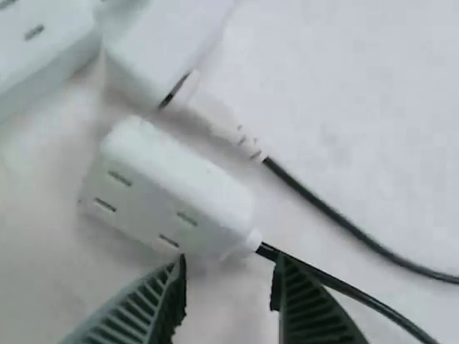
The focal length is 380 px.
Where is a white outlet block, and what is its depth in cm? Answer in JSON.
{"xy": [165, 195], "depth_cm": 10.5}
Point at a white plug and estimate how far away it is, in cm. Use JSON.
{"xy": [162, 50], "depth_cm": 10.3}
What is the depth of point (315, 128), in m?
0.134
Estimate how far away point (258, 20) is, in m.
0.134
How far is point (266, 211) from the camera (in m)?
0.130
